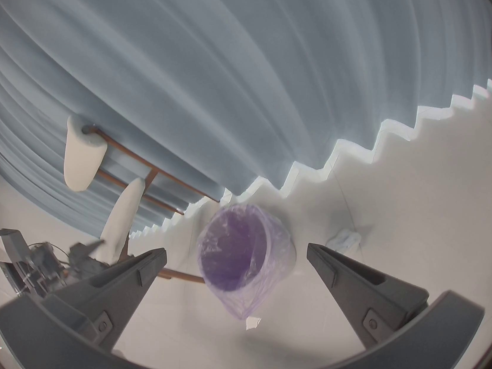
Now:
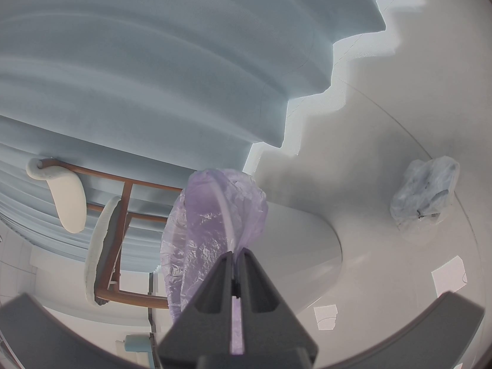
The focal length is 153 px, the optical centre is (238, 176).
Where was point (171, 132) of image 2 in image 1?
[212, 152]
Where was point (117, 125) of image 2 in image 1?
[178, 133]
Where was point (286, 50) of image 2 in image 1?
[308, 147]
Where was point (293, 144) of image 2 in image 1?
[286, 190]
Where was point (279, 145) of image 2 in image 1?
[278, 188]
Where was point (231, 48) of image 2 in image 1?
[280, 127]
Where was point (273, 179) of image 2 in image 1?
[265, 206]
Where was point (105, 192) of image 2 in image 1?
[121, 166]
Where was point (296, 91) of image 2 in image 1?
[301, 161]
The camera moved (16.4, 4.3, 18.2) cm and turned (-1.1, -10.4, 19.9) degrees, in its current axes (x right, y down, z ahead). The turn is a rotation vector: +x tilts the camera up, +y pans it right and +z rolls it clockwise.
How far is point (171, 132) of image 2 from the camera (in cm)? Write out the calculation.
In image 1: (212, 152)
Lens distortion: too large to triangulate
Estimated depth ≈ 39.2 cm
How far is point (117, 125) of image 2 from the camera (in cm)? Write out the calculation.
In image 1: (178, 133)
Lens distortion: too large to triangulate
Estimated depth ≈ 32.0 cm
